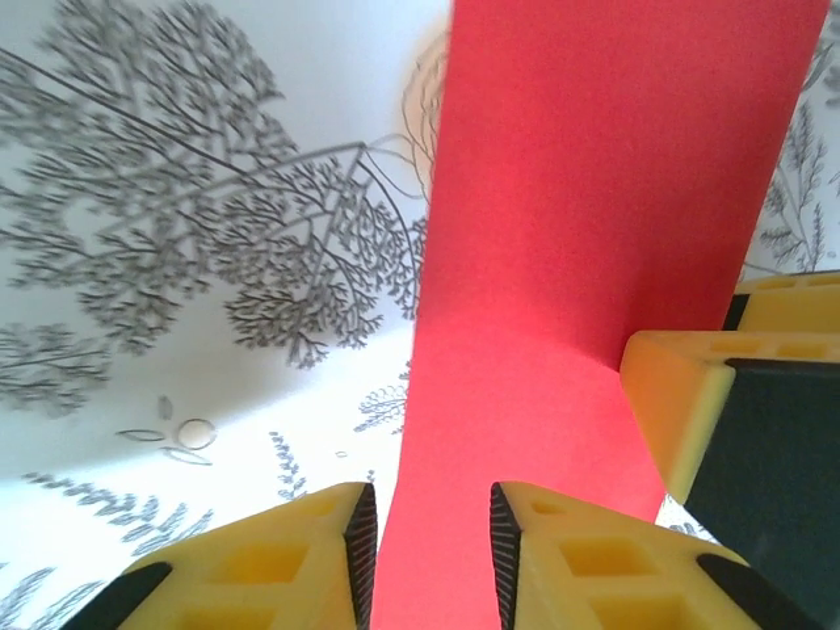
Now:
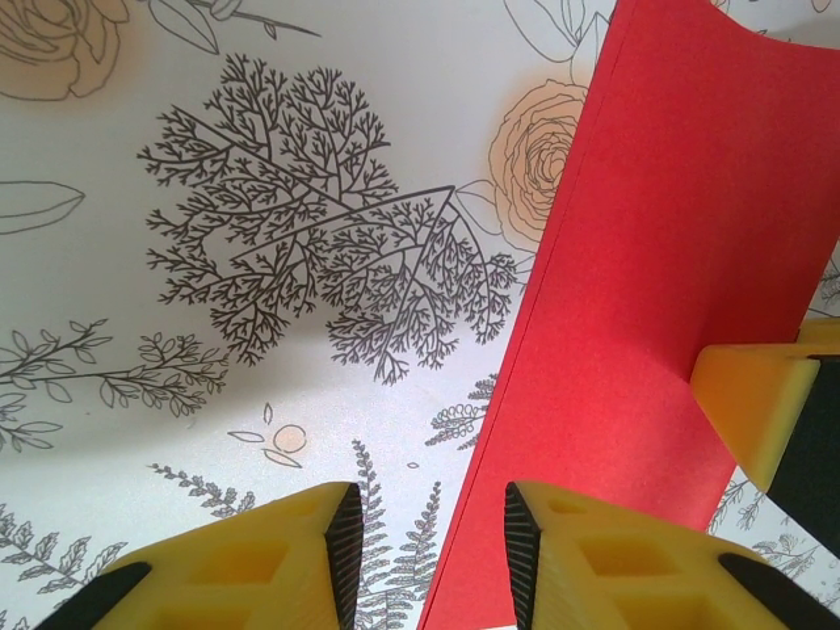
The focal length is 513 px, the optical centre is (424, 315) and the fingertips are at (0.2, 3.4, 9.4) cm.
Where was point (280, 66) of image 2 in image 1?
[136, 2]
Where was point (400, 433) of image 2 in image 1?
[324, 421]
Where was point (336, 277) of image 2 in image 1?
[231, 251]
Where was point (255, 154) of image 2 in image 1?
[114, 108]
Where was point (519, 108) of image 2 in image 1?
[432, 51]
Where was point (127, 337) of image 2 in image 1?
out of view
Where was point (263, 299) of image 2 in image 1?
[144, 280]
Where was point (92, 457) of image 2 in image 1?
out of view
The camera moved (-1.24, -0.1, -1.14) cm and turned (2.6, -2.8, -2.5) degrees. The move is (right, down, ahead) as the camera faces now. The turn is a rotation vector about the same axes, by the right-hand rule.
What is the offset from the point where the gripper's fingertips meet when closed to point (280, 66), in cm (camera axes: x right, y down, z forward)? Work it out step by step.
Same point in image 1: (136, 2)
Lens distortion: small
With the camera's turn undone = (136, 2) rotated by (-2.6, 2.8, 2.5) degrees = (188, 29)
Parallax in x = 188 − 280 = -92 px
Pixels from centre = 188 − 424 = -236 px
Depth = (focal length × move right − pixels from centre × move ahead) / parallax = (513 × (-1.24) − (-236) × (-1.14)) / (-92) = (-636.12 − 269.04) / (-92) = -905.16 / (-92) = 9.8 cm
Right of the camera = (x − centre x) × depth / focal length = (280 − 424) × 9.8 / 513 = -2.8 cm
Down from the camera = (y − centre y) × depth / focal length = (66 − 315) × 9.8 / 513 = -4.8 cm
Offset = (right, down, depth) − fingertips = (-2.8, -4.8, 9.8) − (0.2, 3.4, 9.4) = (-3.0, -8.2, 0.4) cm
Would closing now pinch that exact spot? no
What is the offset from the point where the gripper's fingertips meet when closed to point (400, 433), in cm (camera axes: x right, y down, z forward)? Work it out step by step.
Same point in image 1: (324, 421)
Lens distortion: small
With the camera's turn undone = (324, 421) rotated by (-2.6, 2.8, 2.5) degrees = (344, 441)
Parallax in x = 344 − 400 = -56 px
Pixels from centre = 344 − 424 = -80 px
Depth = (focal length × move right − pixels from centre × move ahead) / parallax = (513 × (-1.24) − (-80) × (-1.14)) / (-56) = (-636.12 − 91.2) / (-56) = -727.32 / (-56) = 13.0 cm
Right of the camera = (x − centre x) × depth / focal length = (400 − 424) × 13.0 / 513 = -0.6 cm
Down from the camera = (y − centre y) × depth / focal length = (433 − 315) × 13.0 / 513 = 3.0 cm
Offset = (right, down, depth) − fingertips = (-0.6, 3.0, 13.0) − (0.2, 3.4, 9.4) = (-0.8, -0.4, 3.6) cm
Would closing now pinch that exact spot? no
